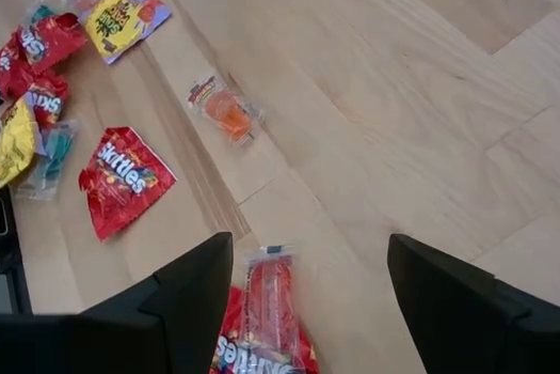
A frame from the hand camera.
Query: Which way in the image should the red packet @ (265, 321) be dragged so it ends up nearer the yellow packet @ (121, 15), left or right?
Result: Left.
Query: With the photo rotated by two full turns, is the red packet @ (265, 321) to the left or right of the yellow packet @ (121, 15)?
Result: Right.
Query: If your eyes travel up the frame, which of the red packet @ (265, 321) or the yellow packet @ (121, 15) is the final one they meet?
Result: The yellow packet.
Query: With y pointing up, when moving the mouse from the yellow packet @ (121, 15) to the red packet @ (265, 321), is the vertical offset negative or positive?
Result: Negative.
